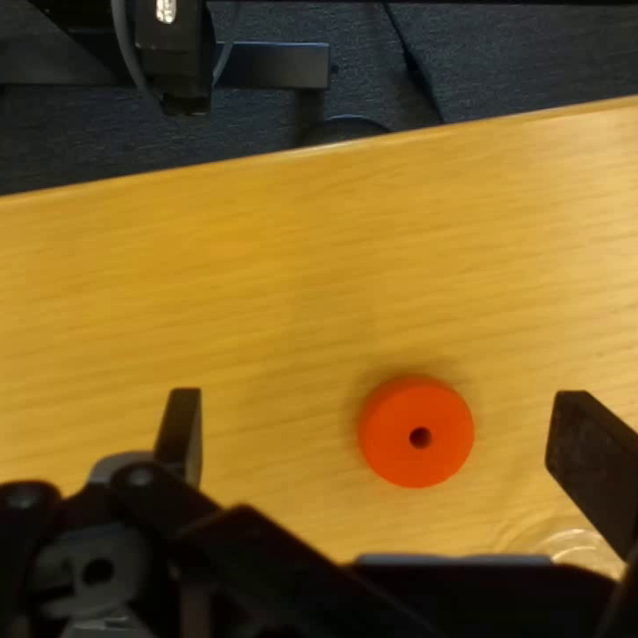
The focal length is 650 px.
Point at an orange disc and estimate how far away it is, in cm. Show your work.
Location: (416, 422)
Endpoints: (358, 431), (473, 431)
Apparent span = 473 − 358 = 115 px
Physical span ≈ 3.6 cm
Distance = focal length × physical span / apparent span = 650 × 3.6 / 115 = 20.3 cm
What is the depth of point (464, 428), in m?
0.206
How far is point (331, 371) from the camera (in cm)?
21.2
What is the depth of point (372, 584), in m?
0.083
